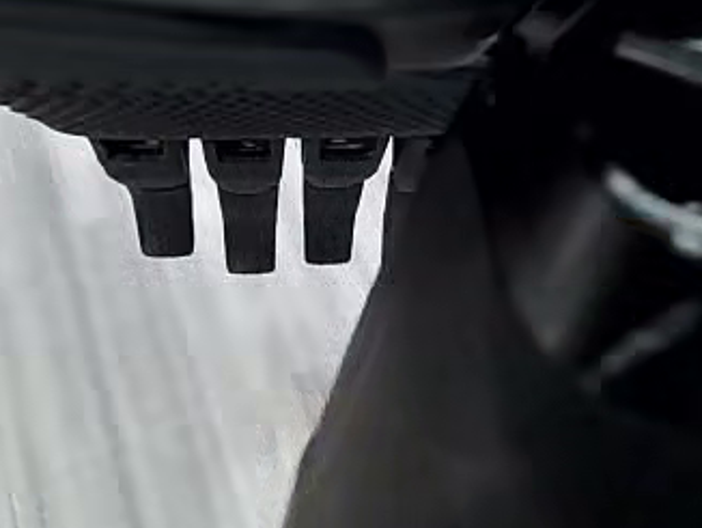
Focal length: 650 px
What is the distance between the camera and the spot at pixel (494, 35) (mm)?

62 millimetres.

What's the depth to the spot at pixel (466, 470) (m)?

0.075 metres.

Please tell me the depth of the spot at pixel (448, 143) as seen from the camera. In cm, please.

7.2 centimetres.

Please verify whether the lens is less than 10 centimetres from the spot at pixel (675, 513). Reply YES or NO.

YES.

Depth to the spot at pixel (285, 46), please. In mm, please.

64 millimetres.

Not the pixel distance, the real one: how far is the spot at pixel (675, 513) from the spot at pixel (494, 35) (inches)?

1.9 inches.

